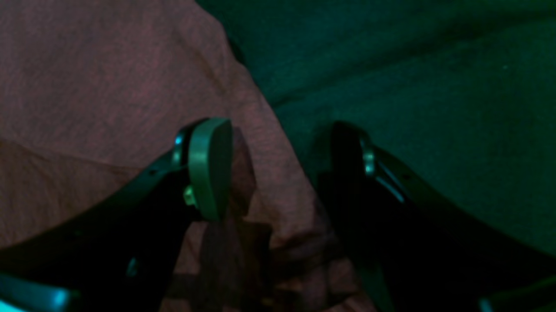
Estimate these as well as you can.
Q1. Depth of the point at 505,207 from the viewer?
A1. ~4.4 inches

Q2. distance the point at 549,146 and the point at 321,251
A2. ~4.7 inches

Q3. How far away does the point at 321,251 sit from the point where this was shot?
A3. ~4.1 inches

